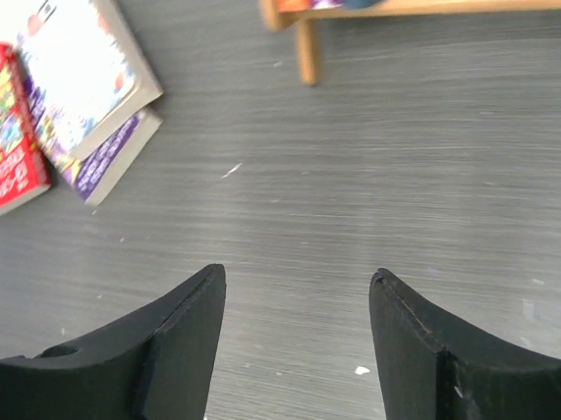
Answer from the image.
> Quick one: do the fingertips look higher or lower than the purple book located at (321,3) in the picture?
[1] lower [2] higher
[1] lower
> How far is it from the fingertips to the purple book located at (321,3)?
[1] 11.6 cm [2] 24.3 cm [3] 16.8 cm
[2] 24.3 cm
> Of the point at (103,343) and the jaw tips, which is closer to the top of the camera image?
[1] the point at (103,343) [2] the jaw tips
[2] the jaw tips
